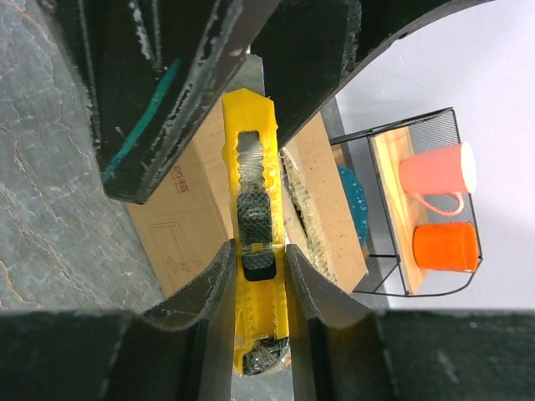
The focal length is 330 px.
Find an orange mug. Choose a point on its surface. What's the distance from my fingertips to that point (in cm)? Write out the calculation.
Where the fingertips would meet: pixel (261, 247), depth ≈ 14.9 cm
Orange mug: pixel (443, 246), depth ≈ 54.7 cm
Ahead = object depth − fingertip depth = 54.7 − 14.9 = 39.8 cm
Right of the fingertips ≈ 30.1 cm
Down from the fingertips ≈ 5.6 cm
Straight-line distance = √(ahead² + right² + down²) = √(39.8² + 30.1² + 5.6²) = 50.2 cm
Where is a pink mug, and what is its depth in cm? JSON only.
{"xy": [440, 170], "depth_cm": 52.0}
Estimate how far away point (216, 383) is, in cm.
8.0
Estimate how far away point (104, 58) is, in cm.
7.1
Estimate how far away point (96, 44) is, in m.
0.070
